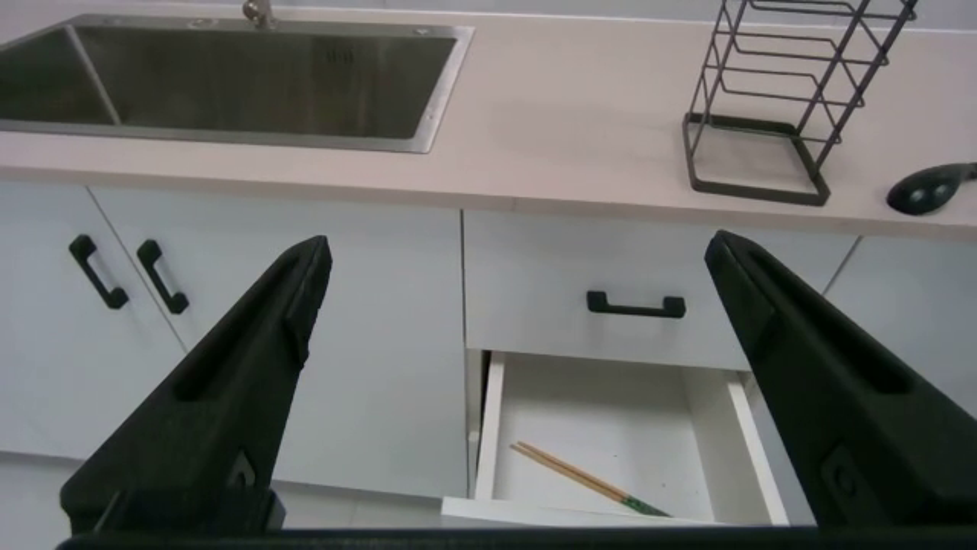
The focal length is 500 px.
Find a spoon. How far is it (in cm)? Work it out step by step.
Pixel: (931, 188)
Opposite edges: (926, 168), (940, 209)
Span in the image = sqrt((940 - 926)^2 + (209 - 168)^2) = 43 px
Actual span: about 3.8 cm
Distance from the camera = focal length * actual span / span in the image = 500 * 3.8 / 43 = 44.2 cm
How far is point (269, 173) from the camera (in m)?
0.469
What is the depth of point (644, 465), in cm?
69.3
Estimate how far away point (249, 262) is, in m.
0.548
